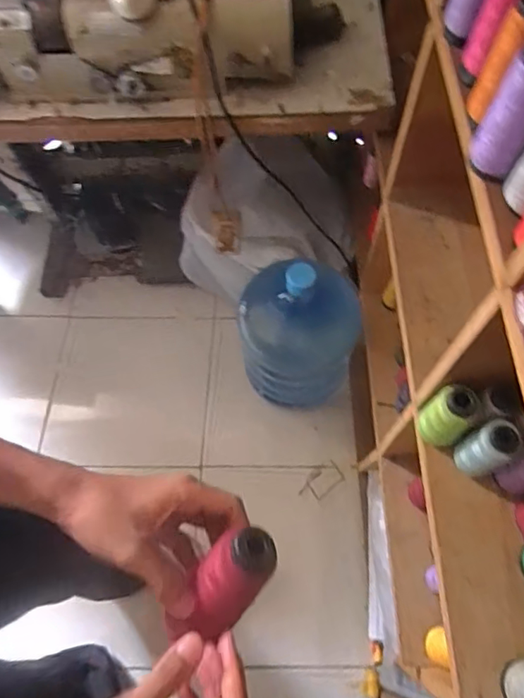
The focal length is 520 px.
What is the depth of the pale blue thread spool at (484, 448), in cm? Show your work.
Opposite edges: (458, 470), (517, 428)
True size ≈ 8.3 cm
Size in pixels = √((517 - 458)² + (470 - 428)²) = 72 px
Distance = focal length · true size / size in pixels = 520 · 8.3 / 72 = 59.9 cm
